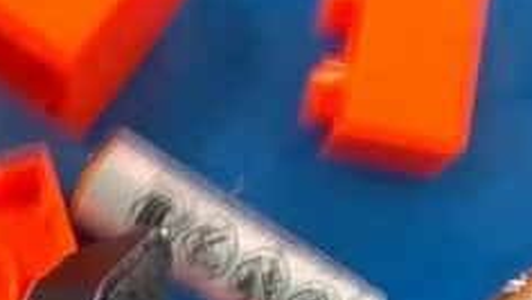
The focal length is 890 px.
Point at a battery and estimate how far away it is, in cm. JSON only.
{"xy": [233, 258], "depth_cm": 13.4}
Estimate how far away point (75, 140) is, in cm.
14.2
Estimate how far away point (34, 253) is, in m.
0.121
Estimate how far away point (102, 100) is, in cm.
14.0
